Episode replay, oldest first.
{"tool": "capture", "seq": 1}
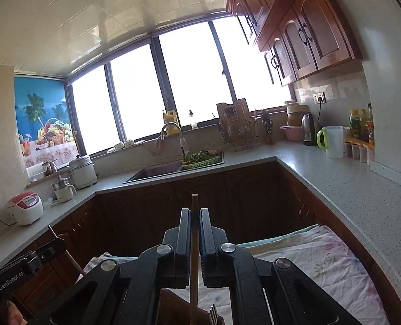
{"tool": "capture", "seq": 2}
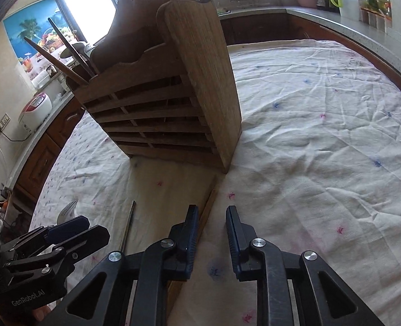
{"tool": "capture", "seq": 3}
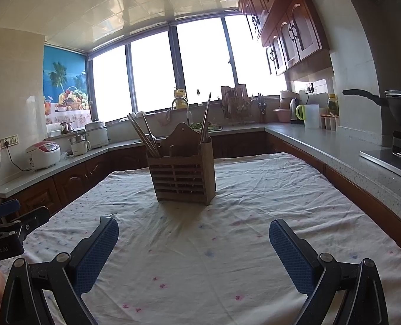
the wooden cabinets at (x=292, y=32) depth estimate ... 0.887 m
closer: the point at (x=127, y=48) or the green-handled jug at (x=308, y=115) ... the green-handled jug at (x=308, y=115)
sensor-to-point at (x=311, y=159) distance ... 0.559 m
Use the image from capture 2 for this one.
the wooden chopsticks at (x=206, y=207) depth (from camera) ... 0.139 m
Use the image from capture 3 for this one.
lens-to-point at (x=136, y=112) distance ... 2.204 m
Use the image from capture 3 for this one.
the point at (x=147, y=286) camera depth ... 0.189 m
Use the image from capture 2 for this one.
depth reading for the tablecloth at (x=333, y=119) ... 0.143 m
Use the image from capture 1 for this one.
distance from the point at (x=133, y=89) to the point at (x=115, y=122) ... 0.445 m
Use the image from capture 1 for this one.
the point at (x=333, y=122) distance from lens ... 1.043 m
